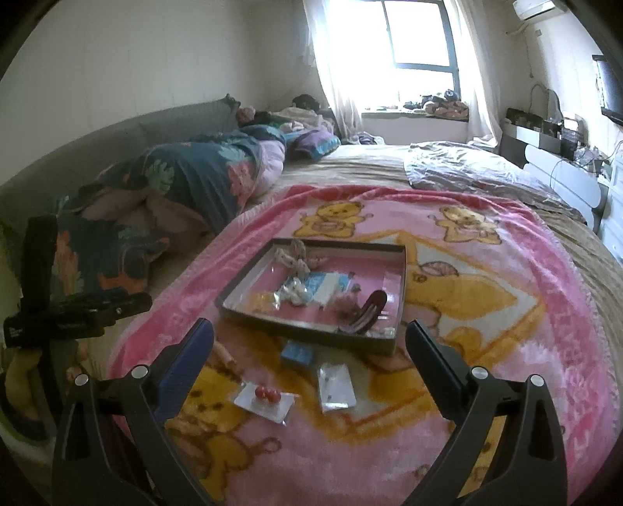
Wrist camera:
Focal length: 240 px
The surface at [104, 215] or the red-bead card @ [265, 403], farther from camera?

surface at [104, 215]

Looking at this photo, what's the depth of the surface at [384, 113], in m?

2.32

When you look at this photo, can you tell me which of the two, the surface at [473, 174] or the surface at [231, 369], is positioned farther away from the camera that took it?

surface at [473, 174]

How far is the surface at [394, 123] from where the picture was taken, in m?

2.35

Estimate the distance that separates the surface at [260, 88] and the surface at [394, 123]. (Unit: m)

1.68

